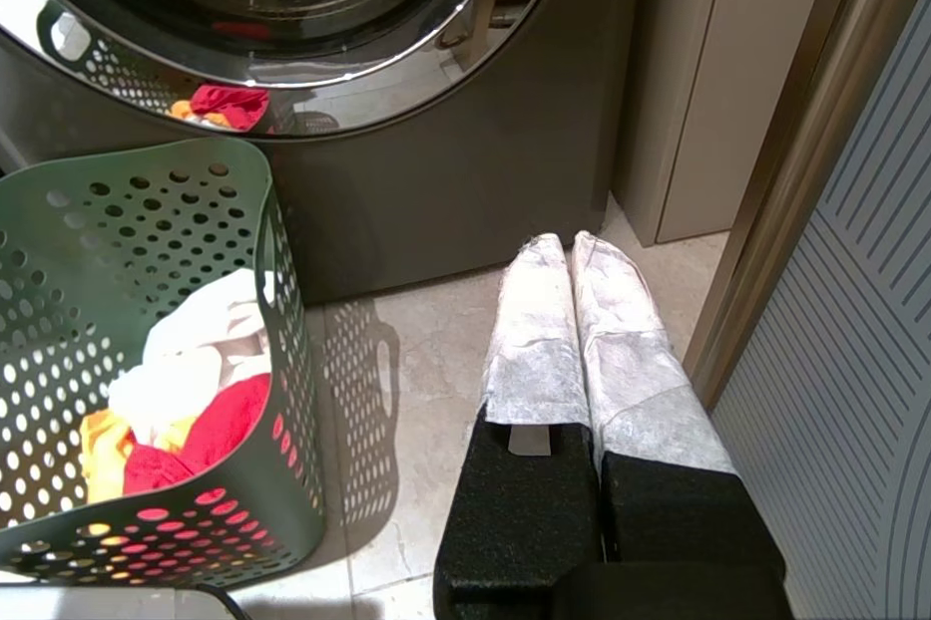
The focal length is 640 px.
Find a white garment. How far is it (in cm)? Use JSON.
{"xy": [205, 353], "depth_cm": 71.2}
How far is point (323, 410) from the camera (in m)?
0.768
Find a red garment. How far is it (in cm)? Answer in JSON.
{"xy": [239, 104], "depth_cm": 60.2}
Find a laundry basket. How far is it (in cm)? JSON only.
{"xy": [85, 243], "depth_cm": 66.9}
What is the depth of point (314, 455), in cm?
63.9
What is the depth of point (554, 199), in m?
0.831
